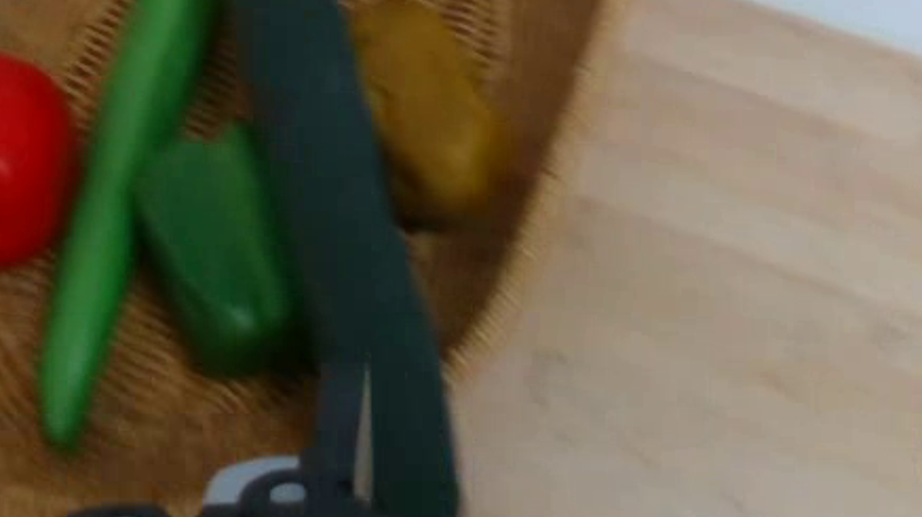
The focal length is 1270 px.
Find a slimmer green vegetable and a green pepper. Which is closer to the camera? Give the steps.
Slimmer green vegetable: pixel (133, 161), depth: about 48.5 cm
Green pepper: pixel (220, 247), depth: about 43.1 cm
Compare the depths: 43.1 < 48.5
Closer: green pepper
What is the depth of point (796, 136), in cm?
53.3
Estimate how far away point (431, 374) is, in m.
0.369
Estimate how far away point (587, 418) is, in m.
0.479
